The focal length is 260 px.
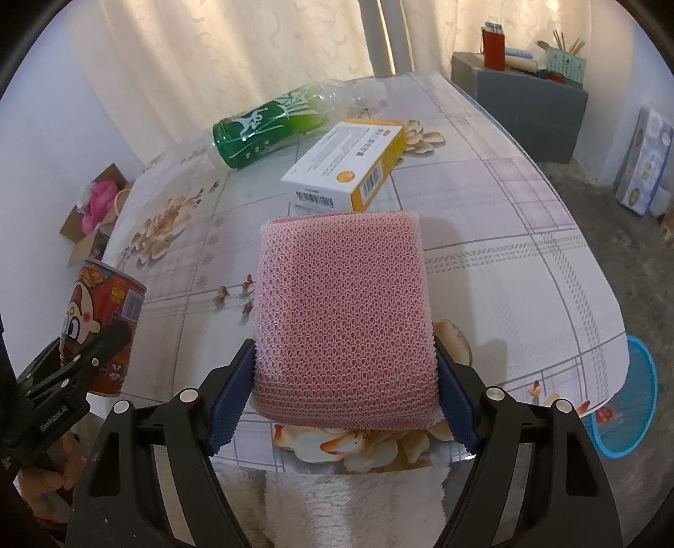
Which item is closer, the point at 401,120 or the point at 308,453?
the point at 308,453

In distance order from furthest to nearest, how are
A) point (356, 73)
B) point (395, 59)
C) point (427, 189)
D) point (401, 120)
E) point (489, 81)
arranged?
point (356, 73), point (395, 59), point (489, 81), point (401, 120), point (427, 189)

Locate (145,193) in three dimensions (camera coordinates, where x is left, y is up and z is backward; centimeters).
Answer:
(36.8, 15.3, -35.5)

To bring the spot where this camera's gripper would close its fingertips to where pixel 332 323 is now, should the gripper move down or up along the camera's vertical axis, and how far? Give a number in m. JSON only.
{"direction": "up", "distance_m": 0.019}

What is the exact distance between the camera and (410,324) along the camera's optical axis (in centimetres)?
9.4

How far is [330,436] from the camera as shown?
0.120 meters

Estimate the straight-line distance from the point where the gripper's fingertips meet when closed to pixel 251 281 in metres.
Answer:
0.099

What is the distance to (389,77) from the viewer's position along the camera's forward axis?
35.2cm

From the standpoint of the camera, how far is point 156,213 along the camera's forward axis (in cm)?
29.5

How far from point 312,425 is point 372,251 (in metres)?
0.079

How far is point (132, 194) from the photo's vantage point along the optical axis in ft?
1.262

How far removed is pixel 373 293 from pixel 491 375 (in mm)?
85

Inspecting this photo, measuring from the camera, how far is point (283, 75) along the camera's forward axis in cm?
72.8

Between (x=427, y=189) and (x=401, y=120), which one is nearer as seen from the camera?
(x=427, y=189)

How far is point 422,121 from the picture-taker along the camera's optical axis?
259mm

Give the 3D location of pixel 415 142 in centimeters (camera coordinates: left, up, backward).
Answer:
(-7.3, 14.0, -23.8)

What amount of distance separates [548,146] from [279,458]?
1.208 meters

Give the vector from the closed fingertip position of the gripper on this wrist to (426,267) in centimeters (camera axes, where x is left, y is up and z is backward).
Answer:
(-5.1, 4.3, -3.3)

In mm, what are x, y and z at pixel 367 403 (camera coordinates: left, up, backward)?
(-8, -47, -88)

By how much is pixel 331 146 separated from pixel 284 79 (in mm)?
847

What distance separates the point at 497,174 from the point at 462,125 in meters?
0.098

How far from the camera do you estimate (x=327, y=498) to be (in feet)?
0.343

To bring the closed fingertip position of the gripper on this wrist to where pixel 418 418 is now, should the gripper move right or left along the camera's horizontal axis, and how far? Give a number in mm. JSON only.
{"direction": "right", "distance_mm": 28}

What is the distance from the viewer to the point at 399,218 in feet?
0.378

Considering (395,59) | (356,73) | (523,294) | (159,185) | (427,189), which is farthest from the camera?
(356,73)

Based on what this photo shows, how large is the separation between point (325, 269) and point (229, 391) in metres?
0.060

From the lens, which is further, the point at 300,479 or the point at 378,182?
the point at 378,182
